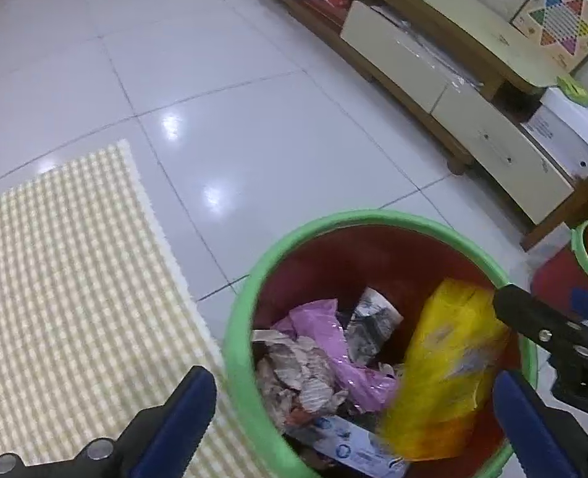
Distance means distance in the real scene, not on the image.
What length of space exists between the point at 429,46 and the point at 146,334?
113.2cm

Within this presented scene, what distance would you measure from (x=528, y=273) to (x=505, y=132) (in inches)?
16.33

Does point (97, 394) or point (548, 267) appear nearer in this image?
point (97, 394)

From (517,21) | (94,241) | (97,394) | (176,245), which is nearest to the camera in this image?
(97,394)

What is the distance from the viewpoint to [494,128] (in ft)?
3.049

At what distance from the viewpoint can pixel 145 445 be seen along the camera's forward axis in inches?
2.98

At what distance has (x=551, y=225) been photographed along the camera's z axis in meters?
0.882

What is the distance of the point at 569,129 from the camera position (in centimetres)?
78.9

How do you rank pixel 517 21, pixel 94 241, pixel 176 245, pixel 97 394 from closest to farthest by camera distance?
pixel 97 394 → pixel 94 241 → pixel 176 245 → pixel 517 21

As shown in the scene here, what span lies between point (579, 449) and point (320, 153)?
1.016 m

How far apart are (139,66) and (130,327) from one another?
1.171m

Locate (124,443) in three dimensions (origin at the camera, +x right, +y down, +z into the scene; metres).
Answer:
(-0.043, 0.047, 0.076)

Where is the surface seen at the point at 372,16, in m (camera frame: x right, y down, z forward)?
(0.229, -0.755, 1.103)

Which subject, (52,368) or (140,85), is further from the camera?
(140,85)

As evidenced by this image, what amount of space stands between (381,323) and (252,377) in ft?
0.668

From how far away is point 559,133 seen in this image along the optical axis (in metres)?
0.819

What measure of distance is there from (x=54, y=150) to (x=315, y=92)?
826mm

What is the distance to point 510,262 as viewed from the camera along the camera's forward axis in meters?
0.955

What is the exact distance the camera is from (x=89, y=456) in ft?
0.227

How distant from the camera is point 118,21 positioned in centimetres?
129.1

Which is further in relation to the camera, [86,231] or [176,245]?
[176,245]

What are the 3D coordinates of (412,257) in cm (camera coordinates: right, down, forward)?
(11.0, 1.7, 34.2)

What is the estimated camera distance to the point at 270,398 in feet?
0.897
